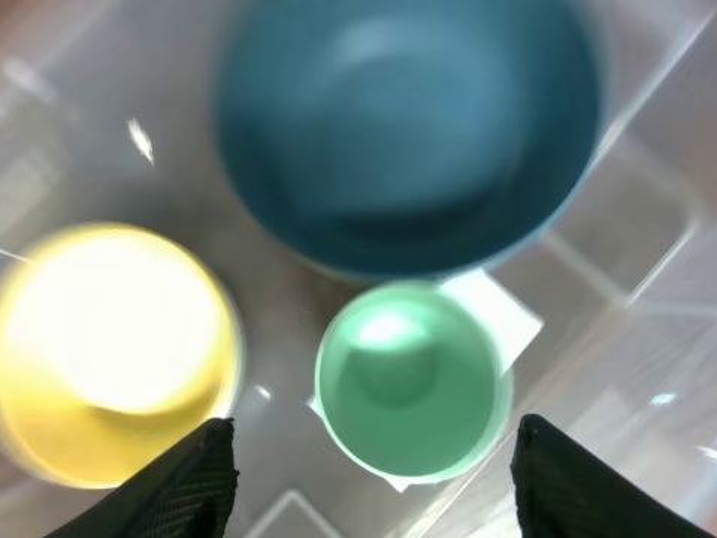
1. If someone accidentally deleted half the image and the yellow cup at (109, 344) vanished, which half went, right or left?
Left
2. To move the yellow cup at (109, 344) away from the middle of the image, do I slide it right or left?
Left
